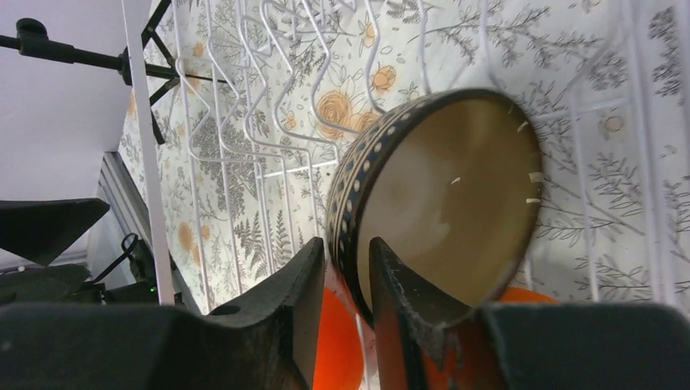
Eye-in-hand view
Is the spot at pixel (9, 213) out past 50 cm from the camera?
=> Nope.
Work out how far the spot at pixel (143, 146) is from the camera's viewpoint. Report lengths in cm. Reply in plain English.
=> The spot at pixel (143, 146) sits 26.4 cm from the camera.
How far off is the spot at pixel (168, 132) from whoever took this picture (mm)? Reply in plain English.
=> Seen from the camera, the spot at pixel (168, 132) lies at a depth of 482 mm.
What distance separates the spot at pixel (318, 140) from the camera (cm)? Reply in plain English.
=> The spot at pixel (318, 140) is at a depth of 30.4 cm.
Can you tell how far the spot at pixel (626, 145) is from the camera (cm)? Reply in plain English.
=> From the viewpoint of this photo, the spot at pixel (626, 145) is 17.4 cm away.
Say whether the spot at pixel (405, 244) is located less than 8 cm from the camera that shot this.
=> Nope.
